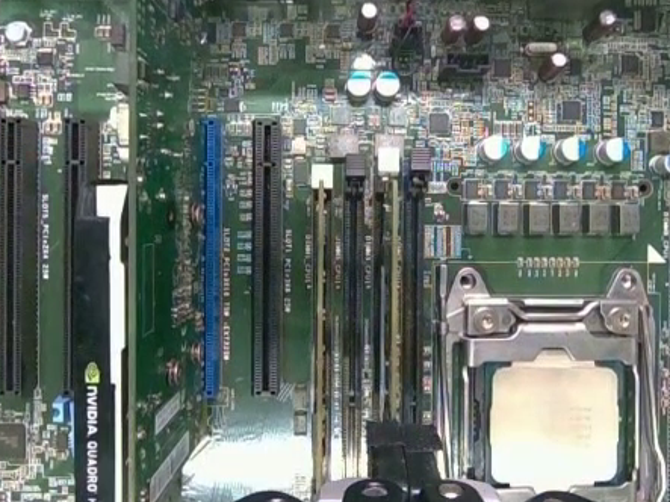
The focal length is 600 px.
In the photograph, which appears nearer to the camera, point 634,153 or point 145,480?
point 145,480

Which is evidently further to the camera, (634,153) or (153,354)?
(634,153)

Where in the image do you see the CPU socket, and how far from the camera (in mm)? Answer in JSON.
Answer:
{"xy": [546, 410], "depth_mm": 198}

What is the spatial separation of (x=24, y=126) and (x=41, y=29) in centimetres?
3.5

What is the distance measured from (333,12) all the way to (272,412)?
0.449ft

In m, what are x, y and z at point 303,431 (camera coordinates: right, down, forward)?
(-0.010, 0.061, 0.206)

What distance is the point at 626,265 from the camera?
20.3 cm

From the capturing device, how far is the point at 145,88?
0.445 ft

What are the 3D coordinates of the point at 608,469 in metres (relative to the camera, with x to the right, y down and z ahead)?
(0.092, 0.073, 0.200)

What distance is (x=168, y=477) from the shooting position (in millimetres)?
161

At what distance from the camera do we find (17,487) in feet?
0.683

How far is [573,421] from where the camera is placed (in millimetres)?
198

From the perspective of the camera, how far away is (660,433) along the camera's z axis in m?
0.206

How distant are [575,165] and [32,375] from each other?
19.6 cm

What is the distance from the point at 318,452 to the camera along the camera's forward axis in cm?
20.2

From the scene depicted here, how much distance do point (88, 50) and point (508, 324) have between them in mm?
169

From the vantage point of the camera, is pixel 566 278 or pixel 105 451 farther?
pixel 566 278

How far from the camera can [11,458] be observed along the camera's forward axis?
207mm
